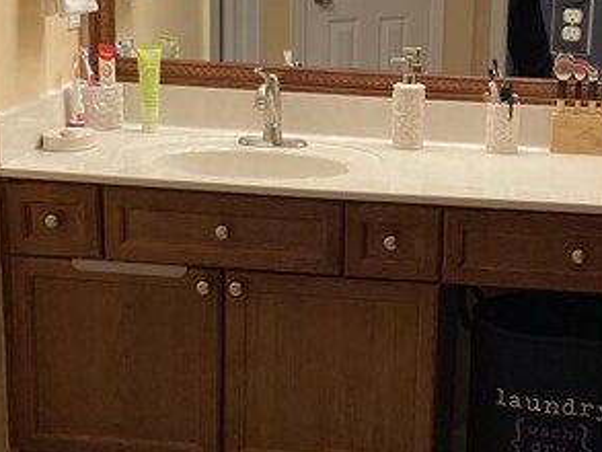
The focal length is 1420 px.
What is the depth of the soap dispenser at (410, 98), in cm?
324.2
